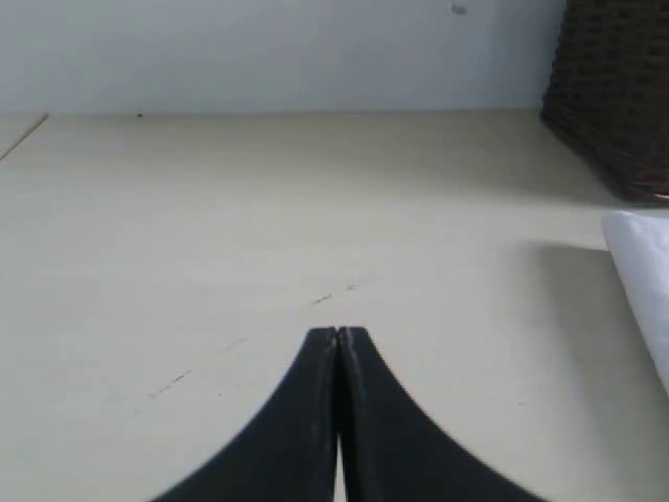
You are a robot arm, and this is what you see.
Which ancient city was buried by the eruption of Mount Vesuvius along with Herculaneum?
Pompeii
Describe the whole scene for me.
A pale, mostly empty surface with a few dark scuff marks stretches back to a light wall. A dark brown, woven-looking object stands at the top right, with something white partly in view below it. The dark tips of a gripper point in from the bottom of the photo.
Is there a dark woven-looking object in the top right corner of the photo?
Yes, a dark brown object with a woven look is in the top right corner.
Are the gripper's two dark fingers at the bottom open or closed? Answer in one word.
Closed
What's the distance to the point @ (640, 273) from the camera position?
13.7 in
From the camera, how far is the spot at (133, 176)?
21.0 in
